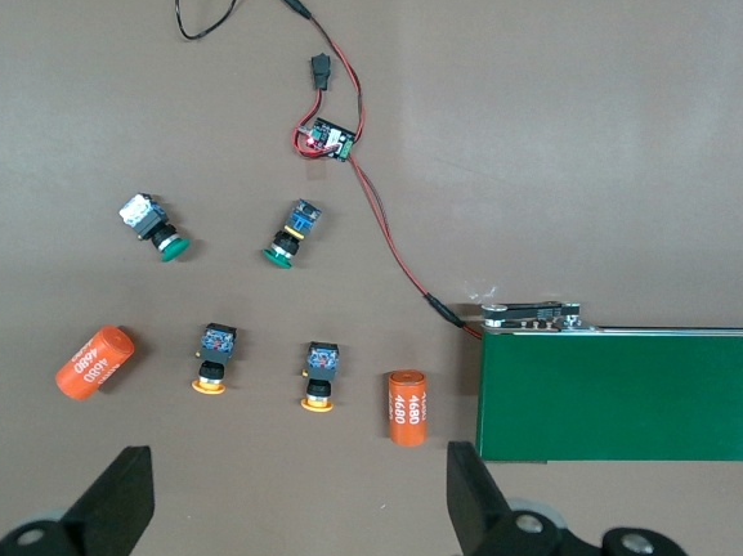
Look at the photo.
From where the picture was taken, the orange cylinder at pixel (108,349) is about 569 millimetres away.
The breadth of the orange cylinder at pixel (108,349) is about 45 millimetres.
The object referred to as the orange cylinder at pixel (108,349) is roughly 91 millimetres long.
